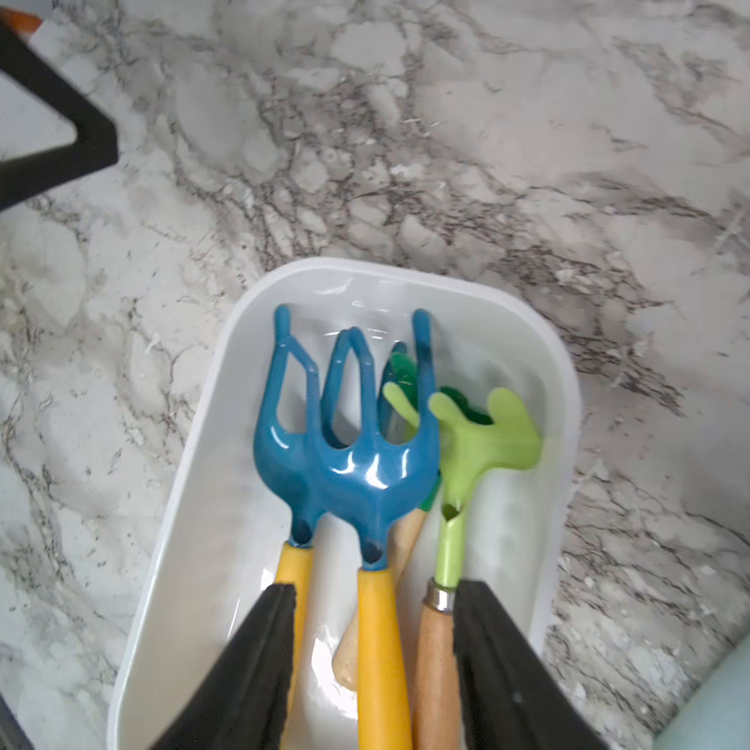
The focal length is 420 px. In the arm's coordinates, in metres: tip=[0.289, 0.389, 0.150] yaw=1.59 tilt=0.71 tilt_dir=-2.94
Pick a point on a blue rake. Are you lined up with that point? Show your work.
Blue rake: at (365, 466)
Spot straight below the gripper: (402, 539)
Error right in the image ≈ -0.015 m
Error up in the image ≈ 0.033 m
Image right, in the arm's axes = (cos(yaw), sin(yaw)) = (cos(1.59), sin(1.59)) = (-0.019, 1.000)
Image up, in the arm's axes = (-sin(yaw), cos(yaw)) = (-1.000, -0.019)
Move = error right × image right + error up × image up = -0.015 × (-0.019, 1.000) + 0.033 × (-1.000, -0.019) = (-0.033, -0.016) m
Target = tip + move = (0.289, 0.389) + (-0.033, -0.016) = (0.256, 0.373) m
Length of the move = √((-0.033)² + (-0.016)²) = 0.037 m
Lined up (within 0.02 m)? 0.037 ≥ 0.02, so no
